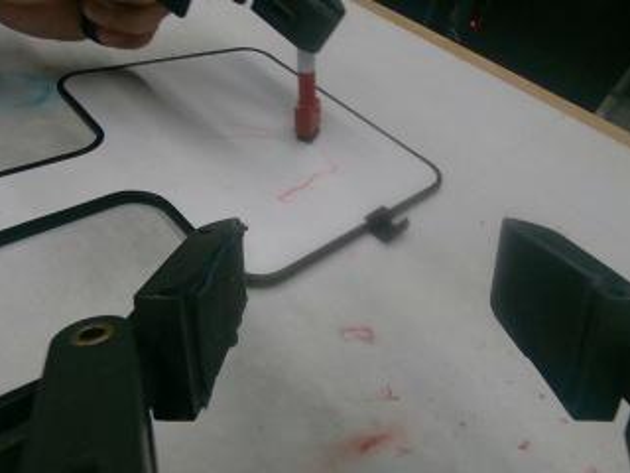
From where the camera sits, does pixel column 349, row 389 lie nearer than pixel column 217, row 81?
[1] Yes
[2] No
1
How far into the scene is the small whiteboard at pixel column 215, row 109, counting from the camera?
[1] 0.276 m
[2] 0.599 m
1
Which would the camera see as farther away: pixel column 308, row 420 or pixel column 52, row 138?
[1] pixel column 52, row 138
[2] pixel column 308, row 420
1
What's the 3D distance pixel column 34, row 361 to the small whiteboard at pixel column 215, row 109?
[1] 0.084 m
[2] 0.180 m
2
camera to pixel column 518, row 403 distance pls
[1] 0.671 m
[2] 0.337 m
[3] 0.169 m
[4] 0.085 m
3
